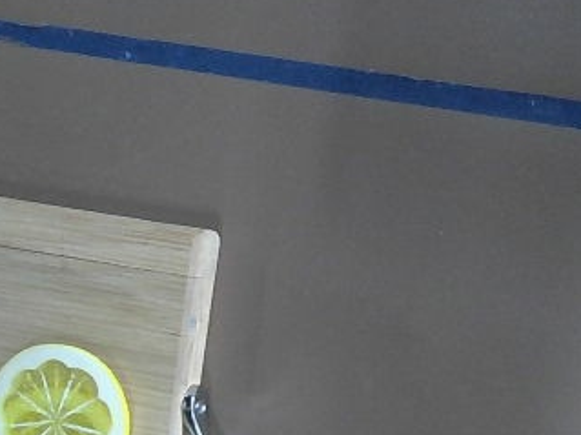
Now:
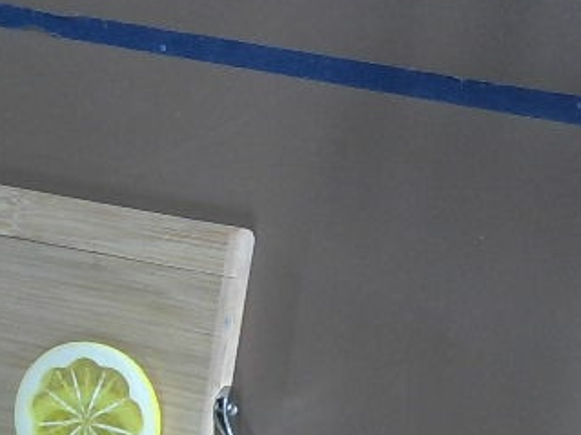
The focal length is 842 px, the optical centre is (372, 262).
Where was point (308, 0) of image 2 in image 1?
[268, 6]
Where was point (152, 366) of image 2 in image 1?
[120, 367]
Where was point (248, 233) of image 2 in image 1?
[212, 234]
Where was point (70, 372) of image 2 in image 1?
[39, 373]
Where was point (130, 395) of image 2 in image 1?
[98, 396]
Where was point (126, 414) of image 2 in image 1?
[95, 414]
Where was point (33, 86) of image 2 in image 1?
[2, 94]
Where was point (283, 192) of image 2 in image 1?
[247, 193]
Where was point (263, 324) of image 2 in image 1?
[230, 324]
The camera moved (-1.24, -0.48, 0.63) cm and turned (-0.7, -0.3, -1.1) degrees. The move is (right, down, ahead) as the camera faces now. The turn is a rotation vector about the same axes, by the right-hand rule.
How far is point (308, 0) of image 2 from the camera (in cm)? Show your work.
Same point in image 1: (268, 6)
Lens distortion: small
Corrected for the turn = (268, 6) rotated by (0.7, 0.3, 1.1) degrees = (277, -7)
Disparity in x = 277 - 308 = -31 px
Pixels from centre = 277 - 372 = -95 px
Depth = (focal length * move right - pixels from centre * move ahead) / disparity = (842 * (-1.24) - (-95) * 0.63) / (-31) = (-1044.08 - (-59.85)) / (-31) = -984.23 / (-31) = 31.7 cm
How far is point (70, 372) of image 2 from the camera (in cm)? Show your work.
Same point in image 1: (39, 373)
Lens distortion: small
Corrected for the turn = (39, 373) rotated by (0.7, 0.3, 1.1) degrees = (43, 356)
Disparity in x = 43 - 70 = -27 px
Pixels from centre = 43 - 372 = -329 px
Depth = (focal length * move right - pixels from centre * move ahead) / disparity = (842 * (-1.24) - (-329) * 0.63) / (-27) = (-1044.08 - (-207.27)) / (-27) = -836.81 / (-27) = 31.0 cm
